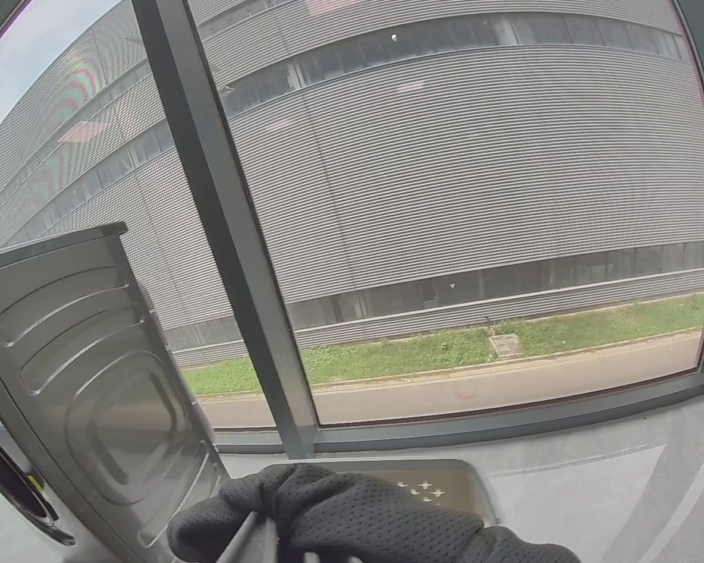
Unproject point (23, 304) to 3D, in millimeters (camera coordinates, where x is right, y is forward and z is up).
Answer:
(-474, 294, -8)

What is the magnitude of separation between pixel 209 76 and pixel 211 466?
101.9 cm

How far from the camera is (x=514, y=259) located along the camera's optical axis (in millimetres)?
780

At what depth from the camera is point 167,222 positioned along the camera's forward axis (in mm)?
791

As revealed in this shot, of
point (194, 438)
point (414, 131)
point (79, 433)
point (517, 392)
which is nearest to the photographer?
point (79, 433)

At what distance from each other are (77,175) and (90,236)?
1.958ft

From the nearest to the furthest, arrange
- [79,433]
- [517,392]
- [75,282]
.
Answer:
[79,433] < [75,282] < [517,392]

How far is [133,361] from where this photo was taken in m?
0.49

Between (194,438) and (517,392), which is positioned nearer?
(194,438)

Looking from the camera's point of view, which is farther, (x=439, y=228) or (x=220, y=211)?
(x=439, y=228)

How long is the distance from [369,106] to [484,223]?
0.38 metres

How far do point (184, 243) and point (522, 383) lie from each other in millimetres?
1081

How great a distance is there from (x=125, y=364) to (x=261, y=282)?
38.1 centimetres

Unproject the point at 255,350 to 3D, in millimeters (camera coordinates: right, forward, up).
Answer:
(-239, 733, -170)

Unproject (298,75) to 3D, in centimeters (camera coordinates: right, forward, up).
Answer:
(-10.4, 69.1, 50.3)

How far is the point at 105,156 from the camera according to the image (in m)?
0.76

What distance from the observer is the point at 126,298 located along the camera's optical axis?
51.7cm

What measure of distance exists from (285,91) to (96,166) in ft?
2.11

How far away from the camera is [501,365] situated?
86.5cm

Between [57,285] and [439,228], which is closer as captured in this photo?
[57,285]

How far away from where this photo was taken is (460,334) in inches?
33.48

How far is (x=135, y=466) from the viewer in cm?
41.2

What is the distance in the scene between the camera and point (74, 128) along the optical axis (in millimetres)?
734
